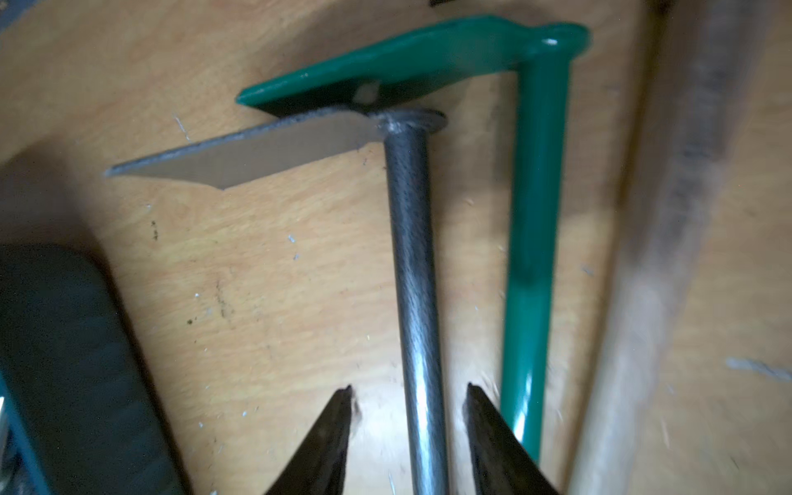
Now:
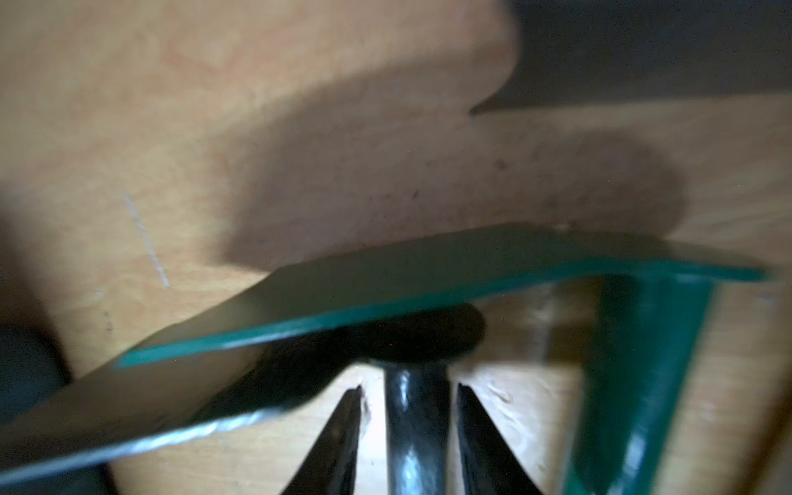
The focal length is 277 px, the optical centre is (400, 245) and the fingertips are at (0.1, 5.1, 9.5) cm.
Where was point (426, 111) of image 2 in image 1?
[402, 10]
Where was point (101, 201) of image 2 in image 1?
[154, 124]
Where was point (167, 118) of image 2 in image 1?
[213, 47]
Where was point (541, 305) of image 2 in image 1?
[488, 128]
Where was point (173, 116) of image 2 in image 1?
[218, 44]
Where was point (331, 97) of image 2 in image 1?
[338, 11]
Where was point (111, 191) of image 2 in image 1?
[163, 114]
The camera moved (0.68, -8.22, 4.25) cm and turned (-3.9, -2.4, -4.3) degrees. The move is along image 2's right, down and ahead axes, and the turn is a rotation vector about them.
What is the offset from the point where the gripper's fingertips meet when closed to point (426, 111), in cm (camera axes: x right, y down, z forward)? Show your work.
Same point in image 1: (402, 10)
Lens distortion: small, but non-square pixels can throw off triangulation
Depth ≈ 9.5 cm
Right of the camera ≈ 0.9 cm
Down from the camera ≈ -4.3 cm
From the fingertips = (right, down, depth) - fingertips = (0.9, -4.3, 9.5) - (0.1, 5.1, 9.5) = (0.8, -9.4, 0.0) cm
If I closed now, would that point be between the fingertips? no
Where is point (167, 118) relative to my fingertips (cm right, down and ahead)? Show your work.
Same point in image 1: (213, 47)
Lens distortion: small, but non-square pixels can throw off triangulation
Depth ≈ 13.0 cm
Right of the camera ≈ -11.0 cm
Down from the camera ≈ -5.6 cm
From the fingertips = (right, down, depth) - fingertips = (-11.0, -5.6, 13.0) - (0.1, 5.1, 9.5) = (-11.1, -10.7, 3.5) cm
If I closed now, would that point be between the fingertips? no
